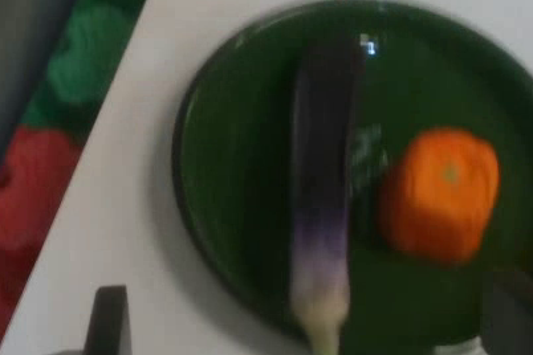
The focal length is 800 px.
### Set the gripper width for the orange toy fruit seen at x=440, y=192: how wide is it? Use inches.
2.3 in

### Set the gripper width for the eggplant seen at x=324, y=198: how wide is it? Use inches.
1.2 in

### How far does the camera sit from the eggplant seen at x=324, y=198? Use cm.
41.9 cm

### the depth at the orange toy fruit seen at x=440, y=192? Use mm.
422 mm

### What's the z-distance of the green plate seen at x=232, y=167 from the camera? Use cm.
47.1 cm

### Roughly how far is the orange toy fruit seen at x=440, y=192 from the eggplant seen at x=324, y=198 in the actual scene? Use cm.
6.1 cm

